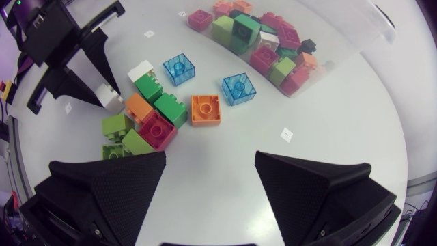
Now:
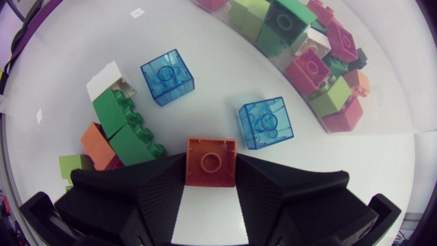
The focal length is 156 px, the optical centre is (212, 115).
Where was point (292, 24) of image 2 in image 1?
[246, 32]
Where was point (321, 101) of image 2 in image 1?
[274, 74]
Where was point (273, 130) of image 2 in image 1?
[242, 90]
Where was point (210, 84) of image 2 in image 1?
[204, 73]
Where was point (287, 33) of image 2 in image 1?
[245, 37]
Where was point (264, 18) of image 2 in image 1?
[231, 31]
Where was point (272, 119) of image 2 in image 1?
[241, 84]
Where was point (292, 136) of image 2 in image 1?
[255, 92]
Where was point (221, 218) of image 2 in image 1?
[220, 154]
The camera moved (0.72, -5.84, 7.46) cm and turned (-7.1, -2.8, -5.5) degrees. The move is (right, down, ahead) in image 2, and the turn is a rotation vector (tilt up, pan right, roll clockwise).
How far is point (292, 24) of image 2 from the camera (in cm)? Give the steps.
Match in image 1: (246, 32)
Lens distortion: too large to triangulate
Depth ≈ 8.1 cm
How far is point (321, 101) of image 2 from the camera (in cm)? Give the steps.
Match in image 1: (274, 74)
Lens distortion: too large to triangulate
Depth ≈ 10.8 cm
